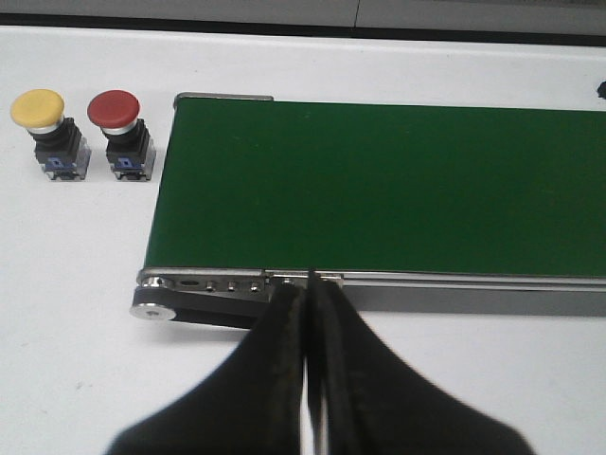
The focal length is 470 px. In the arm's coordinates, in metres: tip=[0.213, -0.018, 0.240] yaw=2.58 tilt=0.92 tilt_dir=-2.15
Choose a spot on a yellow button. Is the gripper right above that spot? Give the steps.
Yellow button: pixel (39, 108)
Where the gripper would land: (283, 444)
Offset right in the image: about -0.193 m
Offset up in the image: about 0.217 m
Image right, in the arm's axes = (cos(yaw), sin(yaw)) = (cos(2.58), sin(2.58)) = (-0.846, 0.533)
Image up, in the arm's axes = (-sin(yaw), cos(yaw)) = (-0.533, -0.846)
Move = offset right * image right + offset up * image up = -0.193 * (-0.846, 0.533) + 0.217 * (-0.533, -0.846) = (0.048, -0.286) m
Goal = tip + move = (0.213, -0.018) + (0.048, -0.286) = (0.261, -0.304) m
Length of the move = sqrt(0.048^2 + (-0.286)^2) = 0.290 m
Lined up (within 0.02 m)? 0.290 >= 0.02, so no
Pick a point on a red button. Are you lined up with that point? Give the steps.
Red button: pixel (115, 108)
Where the gripper would land: (283, 444)
Offset right in the image: about -0.138 m
Offset up in the image: about 0.221 m
Image right, in the arm's axes = (cos(yaw), sin(yaw)) = (cos(2.58), sin(2.58)) = (-0.846, 0.533)
Image up, in the arm's axes = (-sin(yaw), cos(yaw)) = (-0.533, -0.846)
Move = offset right * image right + offset up * image up = -0.138 * (-0.846, 0.533) + 0.221 * (-0.533, -0.846) = (-0.001, -0.261) m
Goal = tip + move = (0.213, -0.018) + (-0.001, -0.261) = (0.212, -0.279) m
Length of the move = sqrt((-0.001)^2 + (-0.261)^2) = 0.261 m
Lined up (within 0.02 m)? 0.261 >= 0.02, so no
